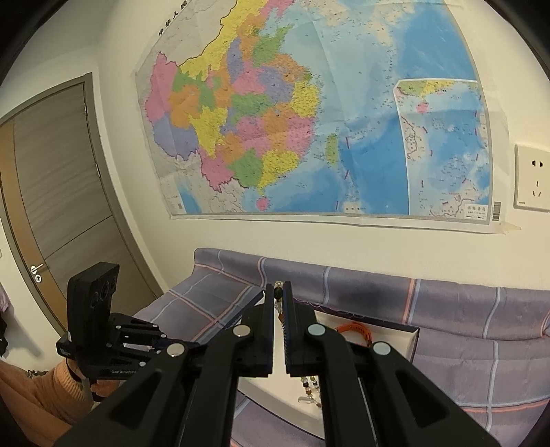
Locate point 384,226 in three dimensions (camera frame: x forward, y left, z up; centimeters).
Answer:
(29.9, -17.1, 1.9)

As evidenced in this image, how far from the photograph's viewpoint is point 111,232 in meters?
1.115

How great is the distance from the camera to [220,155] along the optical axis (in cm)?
43.3

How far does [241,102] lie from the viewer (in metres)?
0.328

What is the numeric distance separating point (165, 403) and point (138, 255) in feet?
5.100

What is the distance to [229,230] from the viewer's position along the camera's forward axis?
55.1 cm

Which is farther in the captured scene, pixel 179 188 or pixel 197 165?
pixel 179 188

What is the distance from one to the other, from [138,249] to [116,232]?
0.209m

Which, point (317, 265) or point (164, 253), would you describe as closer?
point (317, 265)

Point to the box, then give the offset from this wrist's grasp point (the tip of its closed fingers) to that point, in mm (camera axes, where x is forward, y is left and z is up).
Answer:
(412, 340), offset (105, -199, -113)

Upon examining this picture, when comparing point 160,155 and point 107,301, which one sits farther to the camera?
point 160,155

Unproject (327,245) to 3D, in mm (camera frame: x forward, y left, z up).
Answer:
(385, -96, -14)

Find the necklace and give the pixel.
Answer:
(277, 292)

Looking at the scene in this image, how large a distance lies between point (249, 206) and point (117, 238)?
124.4cm

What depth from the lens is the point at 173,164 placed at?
575 millimetres

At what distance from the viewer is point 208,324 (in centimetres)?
39.5

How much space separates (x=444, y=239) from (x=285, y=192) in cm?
28.5

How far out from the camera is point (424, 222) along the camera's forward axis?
250 mm

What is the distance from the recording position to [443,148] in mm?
187
